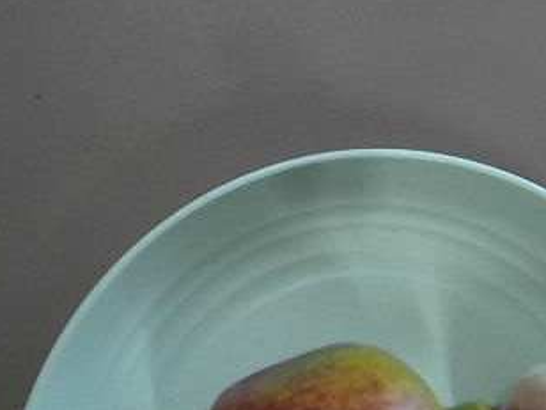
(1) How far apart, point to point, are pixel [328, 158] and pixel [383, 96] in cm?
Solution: 4.6 cm
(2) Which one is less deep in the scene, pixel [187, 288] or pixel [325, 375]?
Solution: pixel [325, 375]
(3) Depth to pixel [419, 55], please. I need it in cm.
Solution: 29.6 cm
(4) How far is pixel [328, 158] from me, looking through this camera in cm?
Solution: 26.2 cm
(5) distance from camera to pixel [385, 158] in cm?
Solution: 26.5 cm
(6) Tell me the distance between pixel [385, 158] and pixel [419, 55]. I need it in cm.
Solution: 5.3 cm
